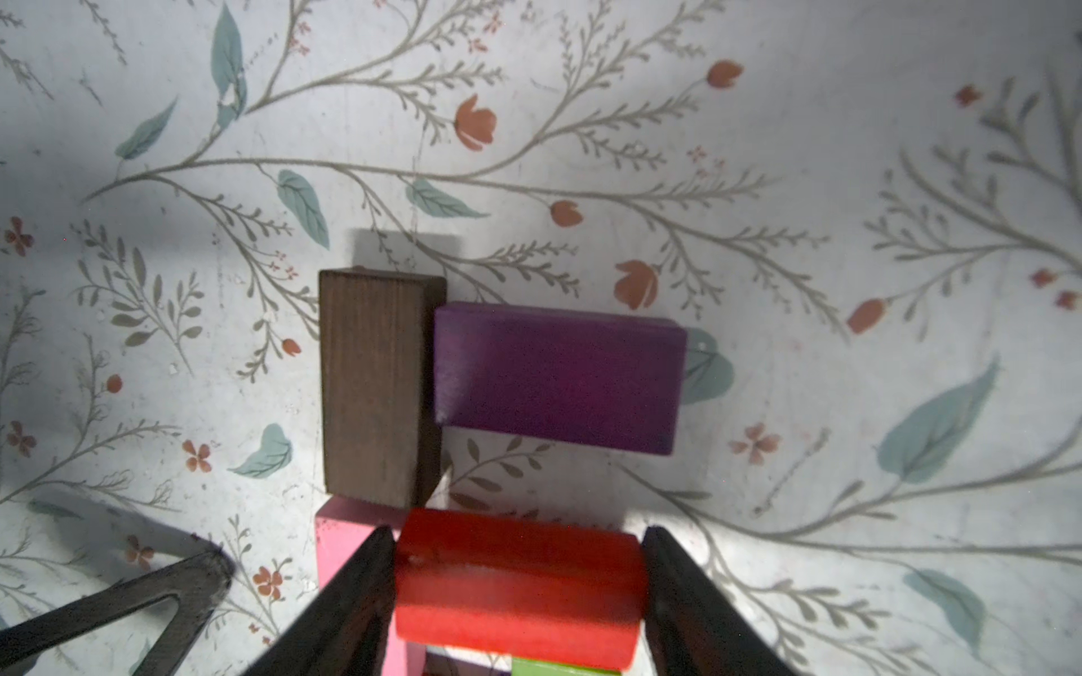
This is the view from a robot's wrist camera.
What would a ruler say the brown block at pixel 381,432 is, lengthwise? I need it in mm. Number only.
=> 60
is the purple block at pixel 550,374 thinner than 58 millimeters across
=> Yes.
Estimate the physical length of the purple block at pixel 550,374 from the picture. I need it in mm. Number only.
=> 58
